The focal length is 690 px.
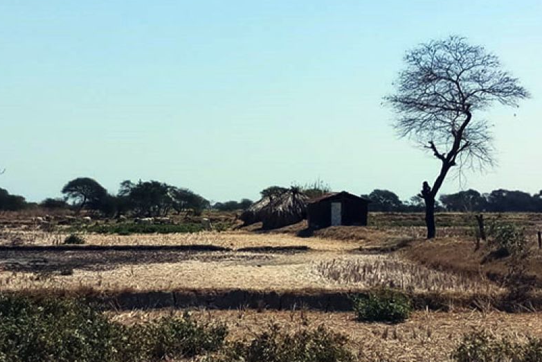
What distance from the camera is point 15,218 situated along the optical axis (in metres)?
68.0

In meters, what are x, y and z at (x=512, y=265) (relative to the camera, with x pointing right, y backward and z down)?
(5.59, -16.15, 1.97)

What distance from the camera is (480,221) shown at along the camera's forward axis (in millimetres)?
20825

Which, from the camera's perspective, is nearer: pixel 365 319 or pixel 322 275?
pixel 365 319

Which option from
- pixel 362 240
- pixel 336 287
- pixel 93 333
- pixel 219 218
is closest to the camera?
pixel 93 333

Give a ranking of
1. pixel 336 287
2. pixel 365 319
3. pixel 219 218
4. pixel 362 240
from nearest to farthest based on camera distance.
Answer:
pixel 365 319 < pixel 336 287 < pixel 362 240 < pixel 219 218

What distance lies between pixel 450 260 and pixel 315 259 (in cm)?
499

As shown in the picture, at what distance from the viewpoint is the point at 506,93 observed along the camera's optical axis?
1159 inches

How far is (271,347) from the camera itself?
775 centimetres

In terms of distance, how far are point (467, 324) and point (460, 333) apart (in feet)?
2.94

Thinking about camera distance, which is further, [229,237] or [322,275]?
[229,237]

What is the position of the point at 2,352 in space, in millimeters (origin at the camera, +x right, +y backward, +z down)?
(-2862, -7263, 1826)

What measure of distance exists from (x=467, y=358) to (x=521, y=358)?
61 centimetres

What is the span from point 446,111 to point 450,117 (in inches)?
12.7

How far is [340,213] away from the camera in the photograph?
133 ft

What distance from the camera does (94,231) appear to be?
3968 cm

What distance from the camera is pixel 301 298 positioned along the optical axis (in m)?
13.6

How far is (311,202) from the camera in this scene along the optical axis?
41.2 m

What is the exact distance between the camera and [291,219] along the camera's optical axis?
151 ft

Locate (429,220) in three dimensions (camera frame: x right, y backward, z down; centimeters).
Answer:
(639, -2812, 161)

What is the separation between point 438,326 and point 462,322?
0.59 metres

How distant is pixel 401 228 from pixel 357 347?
29.3 metres

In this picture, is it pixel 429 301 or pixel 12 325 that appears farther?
pixel 429 301
